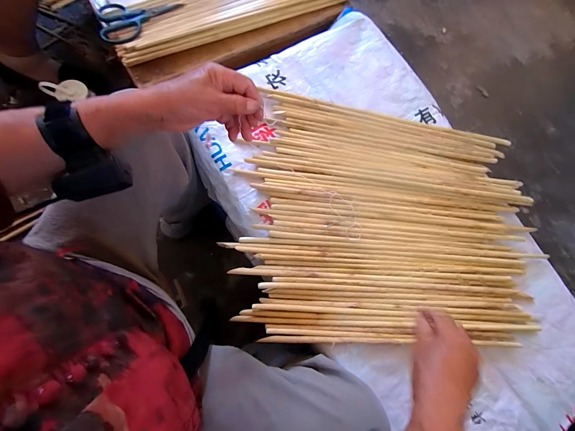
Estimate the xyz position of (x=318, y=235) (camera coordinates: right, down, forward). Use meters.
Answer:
(0.054, 0.035, 0.488)

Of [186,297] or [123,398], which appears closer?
[123,398]

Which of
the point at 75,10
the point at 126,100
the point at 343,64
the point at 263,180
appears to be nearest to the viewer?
the point at 126,100

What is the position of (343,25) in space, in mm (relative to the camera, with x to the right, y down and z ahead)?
(120, -406, 603)

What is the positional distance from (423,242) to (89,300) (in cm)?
49.1

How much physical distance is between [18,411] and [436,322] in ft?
1.172

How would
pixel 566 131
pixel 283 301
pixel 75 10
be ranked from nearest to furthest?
pixel 283 301, pixel 75 10, pixel 566 131

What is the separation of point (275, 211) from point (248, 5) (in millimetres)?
480

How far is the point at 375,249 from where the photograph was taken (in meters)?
0.495

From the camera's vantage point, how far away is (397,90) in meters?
0.579

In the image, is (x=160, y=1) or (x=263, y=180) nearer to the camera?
(x=263, y=180)

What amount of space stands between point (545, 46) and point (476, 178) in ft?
2.738

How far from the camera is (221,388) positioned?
0.389 m

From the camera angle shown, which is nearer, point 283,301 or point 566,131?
point 283,301

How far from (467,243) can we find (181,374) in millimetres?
501

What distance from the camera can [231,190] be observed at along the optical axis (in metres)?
0.497

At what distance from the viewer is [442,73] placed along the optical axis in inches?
37.00

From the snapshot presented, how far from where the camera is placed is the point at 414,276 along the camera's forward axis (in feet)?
1.602

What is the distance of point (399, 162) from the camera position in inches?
20.93

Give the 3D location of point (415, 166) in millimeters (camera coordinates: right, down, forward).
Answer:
(241, -93, 532)

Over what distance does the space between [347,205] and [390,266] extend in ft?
0.425

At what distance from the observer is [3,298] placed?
19.5 cm

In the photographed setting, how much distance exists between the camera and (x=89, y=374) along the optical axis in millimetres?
210
